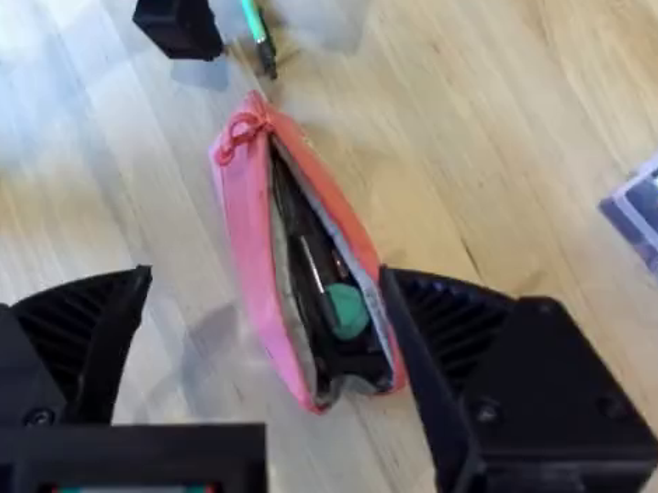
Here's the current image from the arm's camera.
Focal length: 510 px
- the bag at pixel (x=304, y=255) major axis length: 21 cm
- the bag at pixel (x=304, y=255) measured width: 9 cm
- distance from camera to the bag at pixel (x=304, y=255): 37 cm
